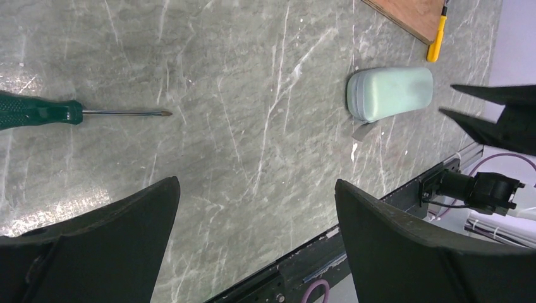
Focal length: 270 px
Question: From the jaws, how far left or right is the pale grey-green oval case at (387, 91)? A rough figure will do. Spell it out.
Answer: right by eighteen centimetres

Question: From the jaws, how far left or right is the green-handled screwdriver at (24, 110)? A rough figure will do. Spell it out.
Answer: left by seventeen centimetres

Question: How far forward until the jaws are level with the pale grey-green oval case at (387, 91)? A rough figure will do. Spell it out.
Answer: twenty-four centimetres

